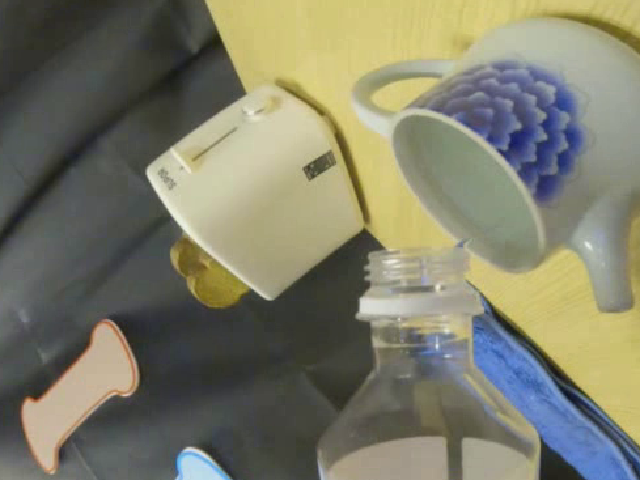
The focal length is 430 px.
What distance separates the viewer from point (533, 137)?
92 mm

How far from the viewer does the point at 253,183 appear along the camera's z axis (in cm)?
35.9

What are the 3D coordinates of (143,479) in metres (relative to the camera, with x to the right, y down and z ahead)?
(-0.291, 0.371, 0.486)

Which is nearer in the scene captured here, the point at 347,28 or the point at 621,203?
the point at 621,203

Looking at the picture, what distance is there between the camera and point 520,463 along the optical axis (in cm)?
8.2

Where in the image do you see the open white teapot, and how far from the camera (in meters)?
[539,148], 0.092 meters

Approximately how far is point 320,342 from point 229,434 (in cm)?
19.1

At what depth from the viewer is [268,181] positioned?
0.364 metres

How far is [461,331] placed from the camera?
0.332 ft

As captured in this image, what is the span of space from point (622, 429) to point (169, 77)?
0.750 meters

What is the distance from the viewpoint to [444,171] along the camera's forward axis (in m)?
0.145

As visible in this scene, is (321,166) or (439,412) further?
(321,166)

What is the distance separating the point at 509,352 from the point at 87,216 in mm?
545

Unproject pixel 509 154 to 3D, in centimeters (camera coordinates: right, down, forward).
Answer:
(4.4, -2.5, 9.2)

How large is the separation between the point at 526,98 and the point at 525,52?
22mm

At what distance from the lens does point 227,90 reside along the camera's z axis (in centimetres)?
54.5

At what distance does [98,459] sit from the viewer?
1.692 ft

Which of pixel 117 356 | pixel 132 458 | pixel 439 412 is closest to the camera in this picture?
pixel 439 412

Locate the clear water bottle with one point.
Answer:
(429, 467)
